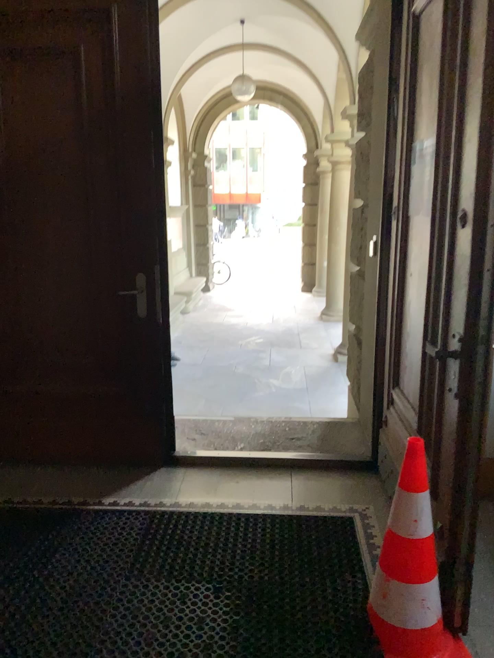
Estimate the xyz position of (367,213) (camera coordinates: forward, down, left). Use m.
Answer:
(3.23, -0.64, -0.72)

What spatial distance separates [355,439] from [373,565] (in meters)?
1.46

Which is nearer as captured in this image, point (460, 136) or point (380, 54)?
point (460, 136)

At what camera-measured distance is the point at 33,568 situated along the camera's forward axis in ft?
7.50

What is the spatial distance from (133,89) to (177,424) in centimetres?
211

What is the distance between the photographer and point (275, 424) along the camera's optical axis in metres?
3.74

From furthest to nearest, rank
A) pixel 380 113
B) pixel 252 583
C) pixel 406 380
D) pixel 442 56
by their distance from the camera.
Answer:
1. pixel 380 113
2. pixel 406 380
3. pixel 252 583
4. pixel 442 56

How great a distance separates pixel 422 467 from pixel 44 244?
226 centimetres

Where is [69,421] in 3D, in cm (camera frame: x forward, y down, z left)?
(318, 58, 102)

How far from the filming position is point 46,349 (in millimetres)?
3107

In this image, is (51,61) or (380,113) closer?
(51,61)

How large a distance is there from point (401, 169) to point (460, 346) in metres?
0.92

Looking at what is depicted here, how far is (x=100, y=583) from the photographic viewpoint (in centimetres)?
219

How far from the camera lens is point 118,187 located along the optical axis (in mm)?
2895

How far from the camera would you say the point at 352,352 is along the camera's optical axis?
3453 mm

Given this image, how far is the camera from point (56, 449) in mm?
3211

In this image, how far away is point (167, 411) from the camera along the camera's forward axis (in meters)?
3.20

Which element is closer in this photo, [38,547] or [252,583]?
[252,583]

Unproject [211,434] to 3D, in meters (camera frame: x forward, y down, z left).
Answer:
(3.55, 0.73, 0.23)

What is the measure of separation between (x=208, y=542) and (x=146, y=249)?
4.92ft

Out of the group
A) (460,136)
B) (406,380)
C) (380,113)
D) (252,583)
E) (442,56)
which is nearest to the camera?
(460,136)

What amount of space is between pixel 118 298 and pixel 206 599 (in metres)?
1.60

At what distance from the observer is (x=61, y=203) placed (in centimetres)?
293
